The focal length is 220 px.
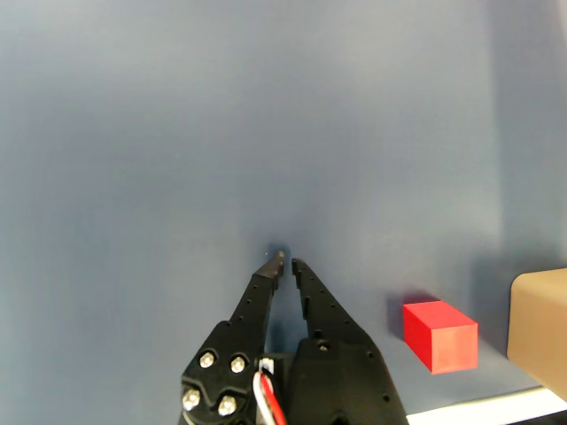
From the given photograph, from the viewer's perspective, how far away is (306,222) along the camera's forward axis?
0.510 feet

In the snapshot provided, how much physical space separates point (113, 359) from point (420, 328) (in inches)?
8.59

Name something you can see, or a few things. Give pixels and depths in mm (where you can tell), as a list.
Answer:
- container (540,322)
- cube (440,335): 129 mm

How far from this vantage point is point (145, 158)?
0.154 m

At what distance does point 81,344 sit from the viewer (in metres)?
0.161

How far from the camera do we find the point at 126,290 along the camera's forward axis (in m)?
0.159

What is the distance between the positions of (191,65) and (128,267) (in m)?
0.151

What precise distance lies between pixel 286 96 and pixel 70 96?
15.3cm

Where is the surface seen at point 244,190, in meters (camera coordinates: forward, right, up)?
(0.155, -0.024, 0.015)

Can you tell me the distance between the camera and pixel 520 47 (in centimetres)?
14.8

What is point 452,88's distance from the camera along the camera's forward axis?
0.150 meters

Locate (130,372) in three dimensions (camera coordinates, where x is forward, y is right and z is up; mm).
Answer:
(163, -110, -120)

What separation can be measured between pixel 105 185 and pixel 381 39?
21.8cm

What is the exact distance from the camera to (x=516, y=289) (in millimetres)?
153

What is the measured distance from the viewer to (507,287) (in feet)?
0.517
